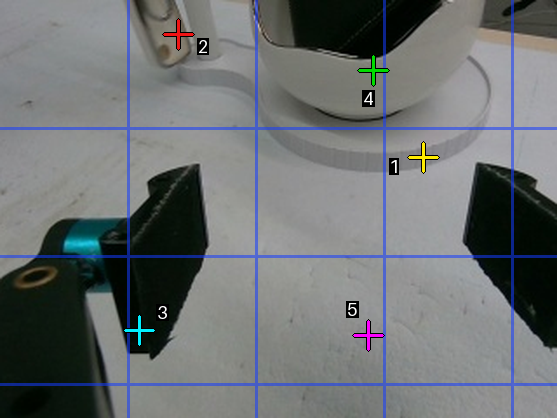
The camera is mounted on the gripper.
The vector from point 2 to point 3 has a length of 27.8 cm.
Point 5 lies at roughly 16.0 cm from the camera.
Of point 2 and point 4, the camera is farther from point 2.
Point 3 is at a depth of 8.2 cm.
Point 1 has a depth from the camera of 22.3 cm.
